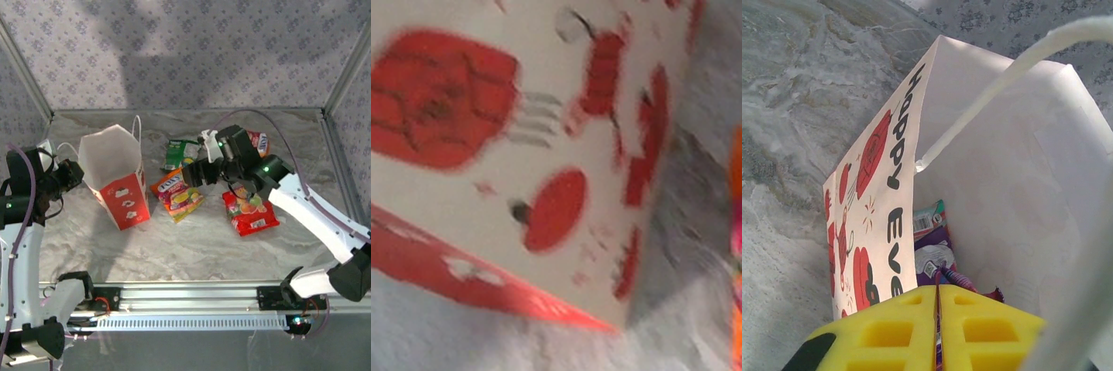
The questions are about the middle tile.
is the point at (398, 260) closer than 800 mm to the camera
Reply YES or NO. YES
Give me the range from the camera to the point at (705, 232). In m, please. 0.382 m
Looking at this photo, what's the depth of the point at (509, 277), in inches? 12.3 in
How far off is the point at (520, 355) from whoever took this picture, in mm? 413 mm
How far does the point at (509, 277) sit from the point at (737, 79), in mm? 179 mm
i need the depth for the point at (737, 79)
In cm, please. 40.4 cm
